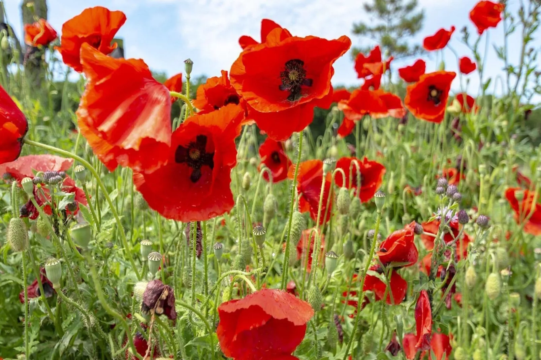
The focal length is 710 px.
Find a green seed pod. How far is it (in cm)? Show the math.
Pixel: (17, 234)
Edge pixels: (16, 217), (19, 251)
Size in pixels = sqrt((19 - 16)**2 + (251 - 217)**2) = 34 px
Physical size ~ 1.9 cm
Distance from the camera = focal length * physical size / size in pixels = 710 * 1.9 / 34 = 39.7 cm
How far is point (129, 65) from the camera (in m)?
0.347
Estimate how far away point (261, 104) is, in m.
0.395
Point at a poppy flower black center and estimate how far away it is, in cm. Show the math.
Pixel: (195, 156)
Edge pixels: (197, 135), (197, 181)
Size in pixels = 181 - 135 = 46 px
Physical size ~ 2.6 cm
Distance from the camera = focal length * physical size / size in pixels = 710 * 2.6 / 46 = 40.1 cm
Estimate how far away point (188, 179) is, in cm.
39.6
